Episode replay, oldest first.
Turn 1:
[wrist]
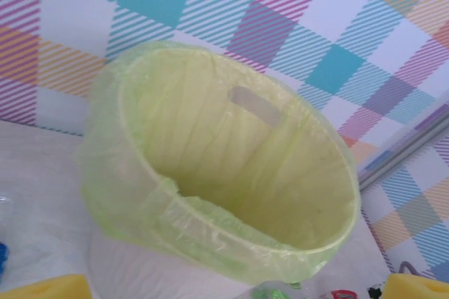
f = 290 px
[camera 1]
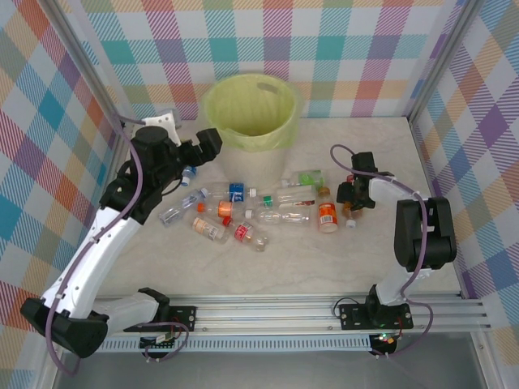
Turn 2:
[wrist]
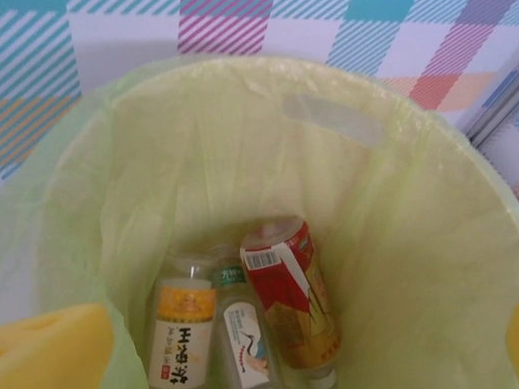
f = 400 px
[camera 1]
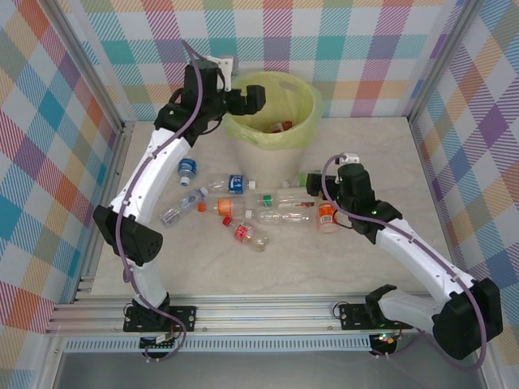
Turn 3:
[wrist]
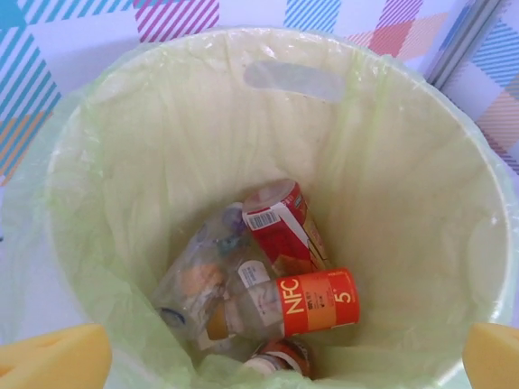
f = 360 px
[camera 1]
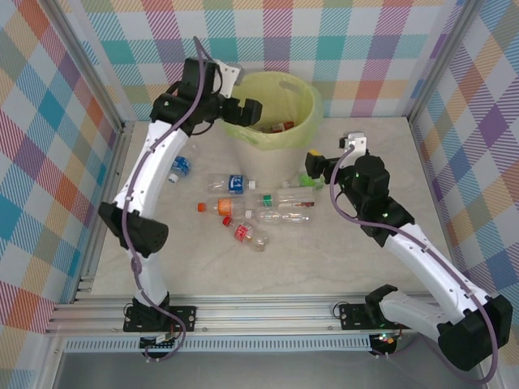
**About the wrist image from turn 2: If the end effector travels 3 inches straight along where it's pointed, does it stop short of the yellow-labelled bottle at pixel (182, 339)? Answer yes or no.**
yes

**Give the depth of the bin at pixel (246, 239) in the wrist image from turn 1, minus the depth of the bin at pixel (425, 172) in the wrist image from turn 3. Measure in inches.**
-2.8 inches

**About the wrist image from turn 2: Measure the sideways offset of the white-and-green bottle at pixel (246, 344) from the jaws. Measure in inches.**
2.3 inches to the left

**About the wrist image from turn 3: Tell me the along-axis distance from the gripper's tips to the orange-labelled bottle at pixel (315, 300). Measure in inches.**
7.9 inches

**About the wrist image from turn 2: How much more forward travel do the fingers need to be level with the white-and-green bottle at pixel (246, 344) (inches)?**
7.9 inches

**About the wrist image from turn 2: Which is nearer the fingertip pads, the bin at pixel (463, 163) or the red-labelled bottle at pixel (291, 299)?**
the bin

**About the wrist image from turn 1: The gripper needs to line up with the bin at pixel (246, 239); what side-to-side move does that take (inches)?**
0.3 inches to the right

